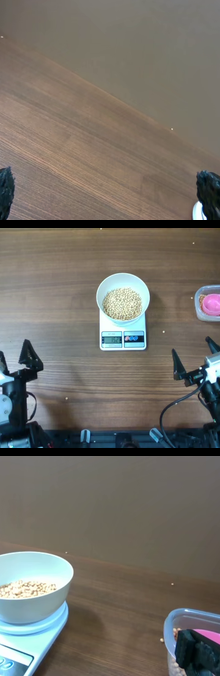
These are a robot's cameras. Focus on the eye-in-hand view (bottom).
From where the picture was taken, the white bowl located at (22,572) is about 40.9 centimetres away.
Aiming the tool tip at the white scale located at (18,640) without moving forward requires 10.5 centimetres to the left and 15.8 centimetres down.
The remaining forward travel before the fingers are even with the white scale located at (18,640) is 15.4 centimetres.
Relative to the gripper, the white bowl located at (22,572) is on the left.
